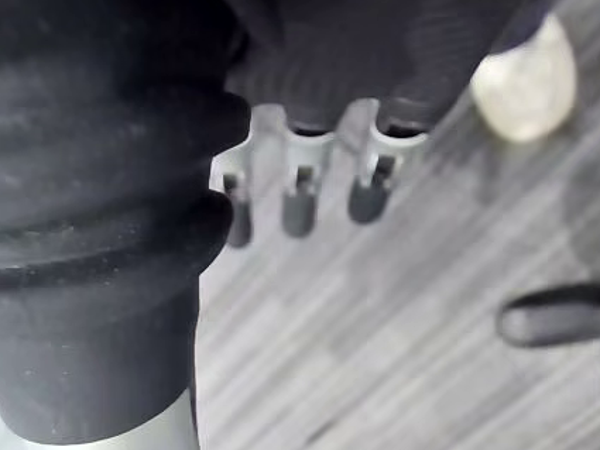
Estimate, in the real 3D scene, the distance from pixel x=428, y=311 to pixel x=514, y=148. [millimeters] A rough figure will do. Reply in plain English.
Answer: Straight line: 219 millimeters.
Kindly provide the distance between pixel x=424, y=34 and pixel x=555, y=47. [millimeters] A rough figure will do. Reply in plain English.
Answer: Roughly 541 millimeters.
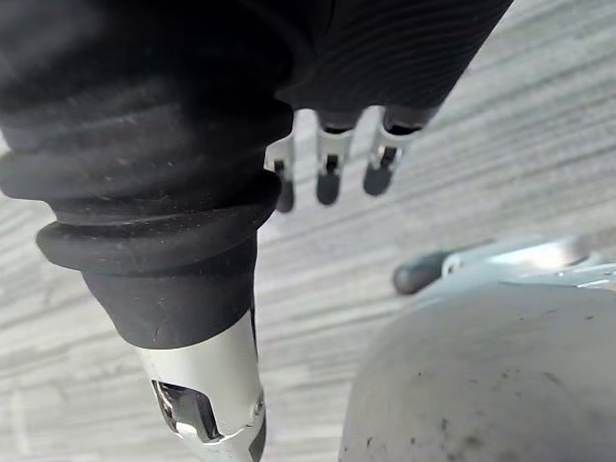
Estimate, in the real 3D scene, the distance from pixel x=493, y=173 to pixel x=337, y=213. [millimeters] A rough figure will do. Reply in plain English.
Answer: Straight line: 279 millimeters.
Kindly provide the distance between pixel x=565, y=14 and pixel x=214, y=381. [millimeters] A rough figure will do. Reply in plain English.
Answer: Roughly 770 millimeters.
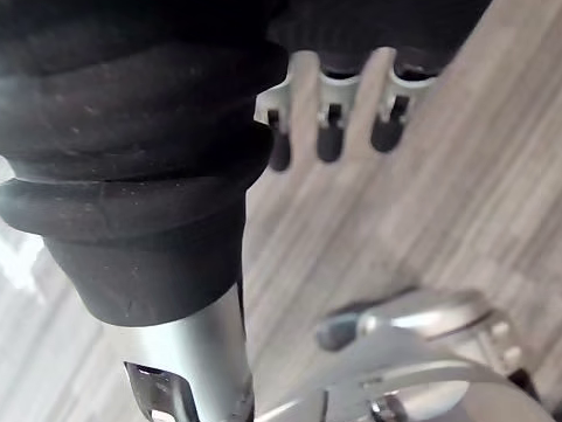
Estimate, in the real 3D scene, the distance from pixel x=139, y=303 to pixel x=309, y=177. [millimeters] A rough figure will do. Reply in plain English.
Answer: Straight line: 559 millimeters.
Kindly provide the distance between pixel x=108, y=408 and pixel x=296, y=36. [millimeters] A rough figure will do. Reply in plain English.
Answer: Roughly 808 millimeters.
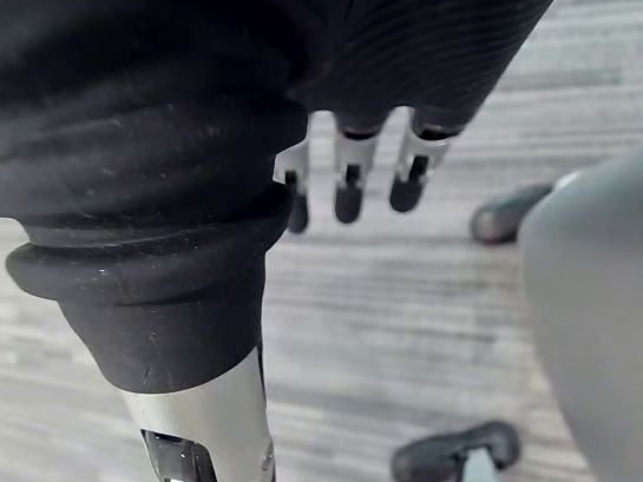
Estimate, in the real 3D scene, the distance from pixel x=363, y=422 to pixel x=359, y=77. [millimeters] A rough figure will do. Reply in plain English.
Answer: Straight line: 563 millimeters.
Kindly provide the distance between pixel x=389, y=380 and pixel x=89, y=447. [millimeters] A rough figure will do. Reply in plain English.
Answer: Roughly 641 millimeters.
